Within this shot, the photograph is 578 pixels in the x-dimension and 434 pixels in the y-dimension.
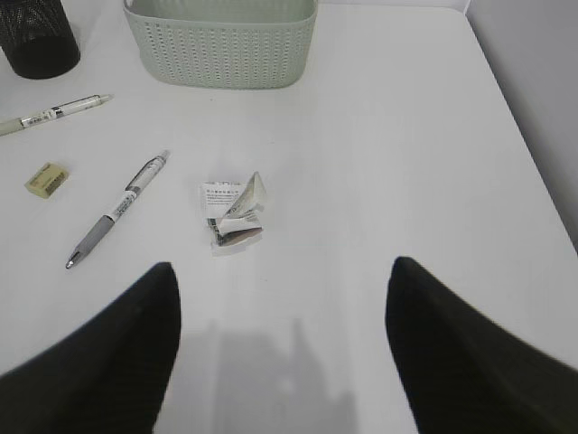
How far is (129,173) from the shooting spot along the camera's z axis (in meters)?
0.440

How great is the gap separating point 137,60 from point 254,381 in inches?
16.20

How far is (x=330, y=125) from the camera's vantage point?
19.41 inches

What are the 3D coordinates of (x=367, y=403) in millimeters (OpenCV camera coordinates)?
(54, 145, 318)

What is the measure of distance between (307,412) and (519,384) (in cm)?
27.7

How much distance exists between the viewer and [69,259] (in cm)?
37.2

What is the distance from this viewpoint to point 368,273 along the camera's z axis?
38.1 cm

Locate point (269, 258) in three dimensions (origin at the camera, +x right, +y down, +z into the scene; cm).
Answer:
(-1.9, 5.1, 38.7)

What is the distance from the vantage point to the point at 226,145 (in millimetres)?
469

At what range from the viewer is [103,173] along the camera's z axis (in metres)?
0.439

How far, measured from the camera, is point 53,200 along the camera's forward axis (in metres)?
0.417

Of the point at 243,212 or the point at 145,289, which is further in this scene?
the point at 243,212

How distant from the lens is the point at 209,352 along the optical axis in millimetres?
336

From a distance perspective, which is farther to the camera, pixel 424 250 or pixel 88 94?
pixel 88 94

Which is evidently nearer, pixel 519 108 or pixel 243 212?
pixel 243 212

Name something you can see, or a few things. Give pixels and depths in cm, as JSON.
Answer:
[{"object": "waste paper", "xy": [234, 213], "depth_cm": 39.3}]

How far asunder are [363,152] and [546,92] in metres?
0.214

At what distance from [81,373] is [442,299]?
2.74 inches
